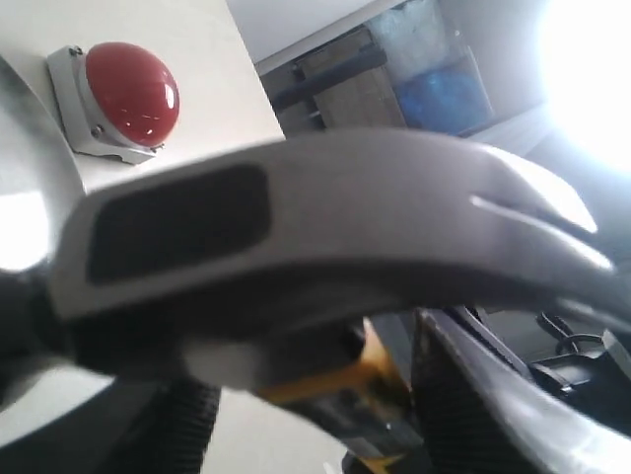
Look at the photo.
| 3D dist the red button seen at (133, 92) to pixel (161, 427) | 34 centimeters |
| direct distance pixel (16, 182)–pixel (580, 144) | 234 centimeters |
| the red button seen at (133, 92) z-depth | 37 centimeters |
